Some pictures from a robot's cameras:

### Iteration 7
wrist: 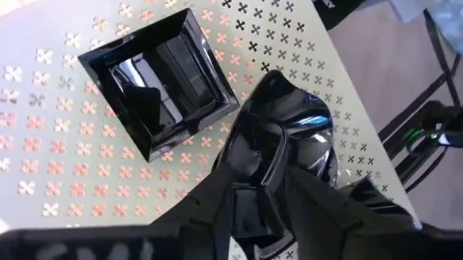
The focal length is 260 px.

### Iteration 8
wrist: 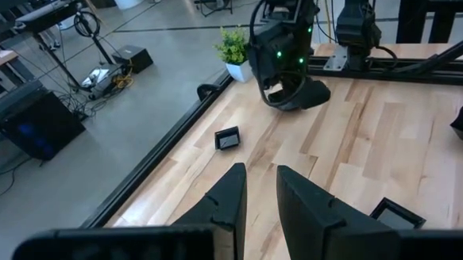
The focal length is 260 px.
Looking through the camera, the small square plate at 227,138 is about 636 millimeters away.
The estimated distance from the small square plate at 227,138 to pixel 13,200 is 2492 millimeters.
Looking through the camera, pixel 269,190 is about 501 millimeters away.
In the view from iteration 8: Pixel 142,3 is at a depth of 5444 millimeters.
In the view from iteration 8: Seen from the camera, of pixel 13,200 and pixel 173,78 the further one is pixel 173,78.
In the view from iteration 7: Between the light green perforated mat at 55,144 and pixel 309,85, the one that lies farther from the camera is pixel 309,85.
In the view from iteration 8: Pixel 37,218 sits 1965 millimeters from the camera.
